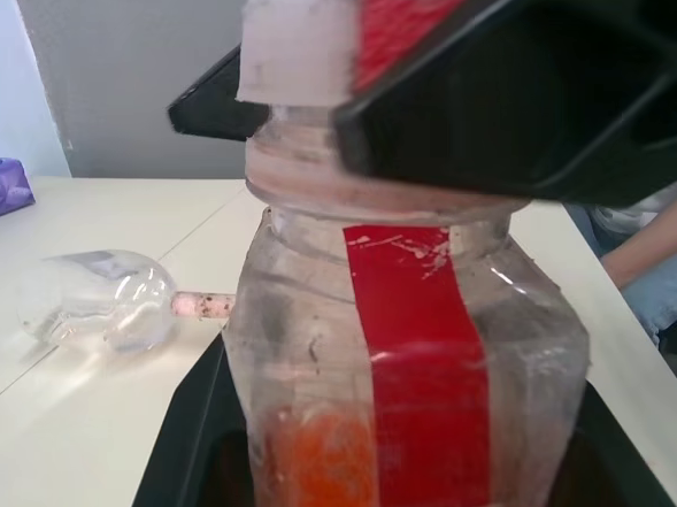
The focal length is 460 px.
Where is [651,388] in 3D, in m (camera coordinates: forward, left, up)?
(0.258, -0.176, -0.076)

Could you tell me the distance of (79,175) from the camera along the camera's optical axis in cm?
83.9

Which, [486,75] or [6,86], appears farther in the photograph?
[6,86]

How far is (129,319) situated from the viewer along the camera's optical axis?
0.291m

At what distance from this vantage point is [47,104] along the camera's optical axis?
0.773 meters

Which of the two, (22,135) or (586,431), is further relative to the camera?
(22,135)

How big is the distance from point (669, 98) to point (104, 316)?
0.313 m

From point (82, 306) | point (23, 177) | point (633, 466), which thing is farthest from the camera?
point (23, 177)

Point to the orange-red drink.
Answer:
(328, 468)

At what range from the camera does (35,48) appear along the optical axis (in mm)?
735

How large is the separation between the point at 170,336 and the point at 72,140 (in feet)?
2.175

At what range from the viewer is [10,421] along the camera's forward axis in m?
0.259

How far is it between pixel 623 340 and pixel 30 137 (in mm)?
870

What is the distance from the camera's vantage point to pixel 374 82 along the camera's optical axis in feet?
0.236

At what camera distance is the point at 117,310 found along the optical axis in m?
0.291

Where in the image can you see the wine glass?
(105,300)

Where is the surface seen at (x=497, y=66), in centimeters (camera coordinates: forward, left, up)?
(6.0, -2.1, 2.5)

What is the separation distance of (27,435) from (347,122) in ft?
0.916

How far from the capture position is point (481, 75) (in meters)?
0.061
